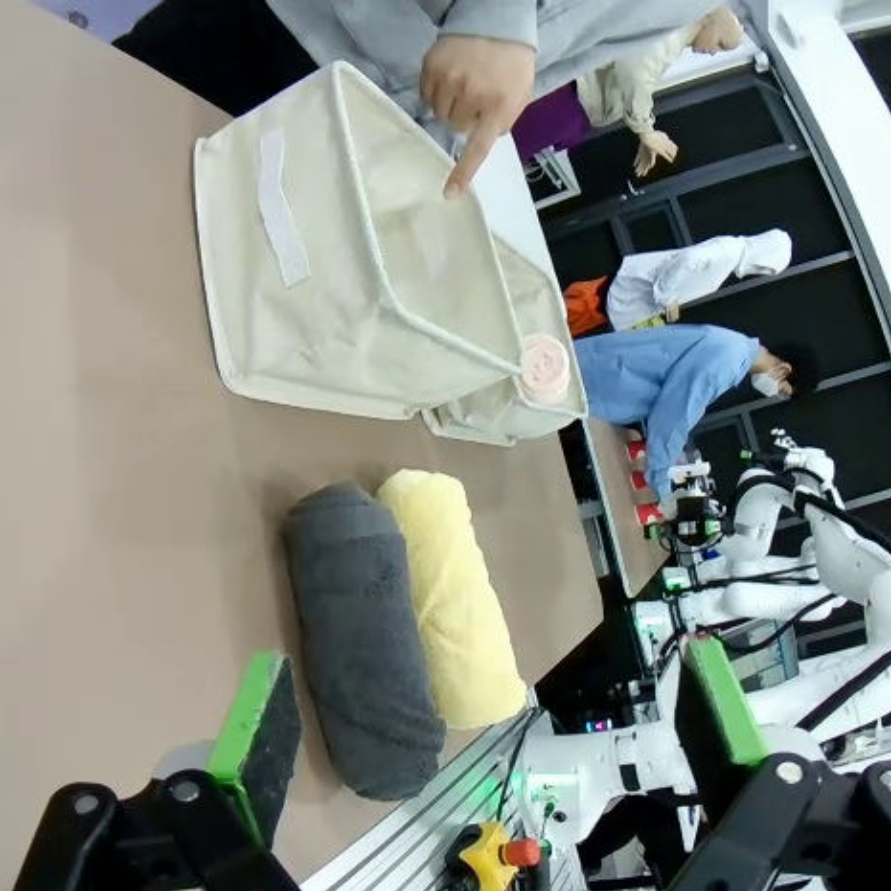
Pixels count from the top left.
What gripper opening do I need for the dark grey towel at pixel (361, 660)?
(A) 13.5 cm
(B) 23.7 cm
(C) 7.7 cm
(C) 7.7 cm
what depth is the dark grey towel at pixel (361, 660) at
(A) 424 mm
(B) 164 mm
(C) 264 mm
(A) 424 mm
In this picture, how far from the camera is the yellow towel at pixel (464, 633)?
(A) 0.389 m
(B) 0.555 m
(B) 0.555 m
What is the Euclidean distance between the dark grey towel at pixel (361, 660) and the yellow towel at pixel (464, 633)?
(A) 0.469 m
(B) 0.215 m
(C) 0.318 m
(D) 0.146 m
(D) 0.146 m
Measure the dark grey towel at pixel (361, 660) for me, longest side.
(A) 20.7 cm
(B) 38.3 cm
(A) 20.7 cm
